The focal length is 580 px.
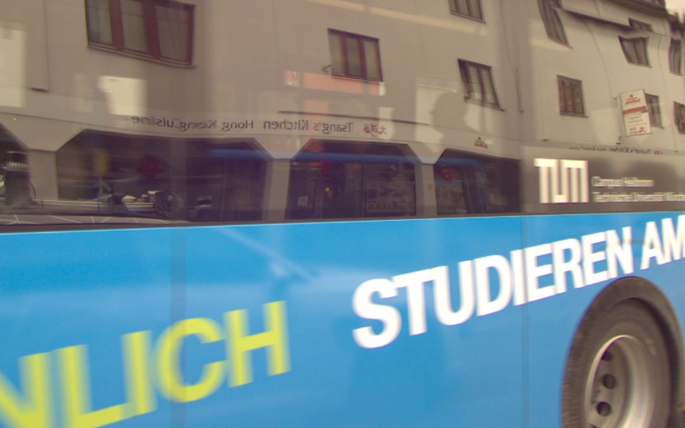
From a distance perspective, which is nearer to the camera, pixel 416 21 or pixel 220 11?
pixel 220 11

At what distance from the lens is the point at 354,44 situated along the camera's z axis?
193 cm

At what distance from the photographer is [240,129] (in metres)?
2.84

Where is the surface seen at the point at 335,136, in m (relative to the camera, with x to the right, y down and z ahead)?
(-0.03, -0.26, 2.04)

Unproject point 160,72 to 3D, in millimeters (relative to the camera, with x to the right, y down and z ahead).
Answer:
(-1311, -975, 4009)

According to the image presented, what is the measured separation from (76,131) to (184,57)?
113 inches

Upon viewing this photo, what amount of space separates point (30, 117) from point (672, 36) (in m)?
5.80

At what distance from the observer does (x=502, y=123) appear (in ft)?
13.1

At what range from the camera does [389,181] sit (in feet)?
16.1

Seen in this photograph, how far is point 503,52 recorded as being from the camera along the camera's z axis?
17.9 feet

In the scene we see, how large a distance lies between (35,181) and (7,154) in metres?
0.14

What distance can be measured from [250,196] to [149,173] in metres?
1.13

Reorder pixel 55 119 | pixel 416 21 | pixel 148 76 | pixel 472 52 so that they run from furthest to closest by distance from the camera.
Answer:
pixel 472 52 > pixel 416 21 > pixel 148 76 > pixel 55 119

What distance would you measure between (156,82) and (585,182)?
2842mm

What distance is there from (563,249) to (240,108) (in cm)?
165

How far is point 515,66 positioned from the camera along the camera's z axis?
5499mm

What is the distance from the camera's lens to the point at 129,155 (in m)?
3.96

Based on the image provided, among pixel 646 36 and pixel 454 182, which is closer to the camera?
pixel 454 182

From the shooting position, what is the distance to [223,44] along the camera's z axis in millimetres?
3976

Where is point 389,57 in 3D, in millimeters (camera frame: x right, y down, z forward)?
(397, -1309, 5041)

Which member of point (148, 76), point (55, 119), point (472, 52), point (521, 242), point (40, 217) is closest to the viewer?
point (55, 119)

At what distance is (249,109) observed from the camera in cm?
276
